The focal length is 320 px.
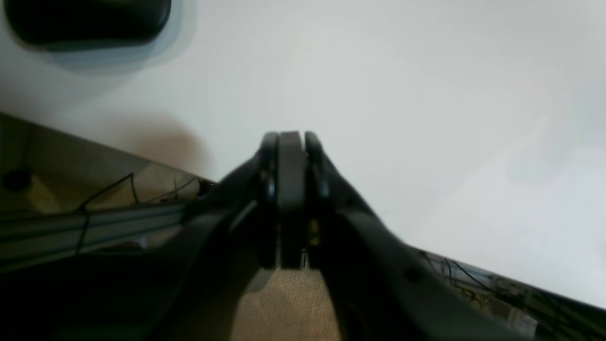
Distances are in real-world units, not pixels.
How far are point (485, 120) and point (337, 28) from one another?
0.312 ft

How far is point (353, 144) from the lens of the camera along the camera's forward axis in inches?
7.13

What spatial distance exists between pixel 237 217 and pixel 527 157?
0.503 ft

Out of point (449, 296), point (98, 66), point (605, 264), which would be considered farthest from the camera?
point (98, 66)

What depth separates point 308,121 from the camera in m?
0.187

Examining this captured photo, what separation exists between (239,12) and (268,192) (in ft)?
0.501

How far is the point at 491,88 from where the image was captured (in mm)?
169

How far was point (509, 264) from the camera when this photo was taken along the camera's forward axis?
16.2 centimetres

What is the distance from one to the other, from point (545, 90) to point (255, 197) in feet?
0.525

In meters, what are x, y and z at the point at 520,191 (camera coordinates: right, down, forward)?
(0.107, 0.010, 0.164)

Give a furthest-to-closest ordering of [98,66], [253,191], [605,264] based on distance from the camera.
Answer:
1. [98,66]
2. [605,264]
3. [253,191]

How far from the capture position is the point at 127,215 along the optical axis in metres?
0.533

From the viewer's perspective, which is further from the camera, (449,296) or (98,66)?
(98,66)

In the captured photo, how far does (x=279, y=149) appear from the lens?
4.21 inches

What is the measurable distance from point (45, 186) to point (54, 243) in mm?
804

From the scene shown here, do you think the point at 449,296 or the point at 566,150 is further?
the point at 566,150

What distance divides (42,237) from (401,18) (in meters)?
0.466

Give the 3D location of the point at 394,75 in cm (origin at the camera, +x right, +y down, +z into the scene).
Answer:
(5.0, -5.2, 18.0)

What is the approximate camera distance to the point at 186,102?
0.203 m

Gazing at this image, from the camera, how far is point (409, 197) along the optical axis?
6.82 inches

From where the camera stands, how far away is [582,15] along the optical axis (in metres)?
0.163

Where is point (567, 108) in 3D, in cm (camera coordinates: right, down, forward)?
(12.9, -3.1, 16.2)
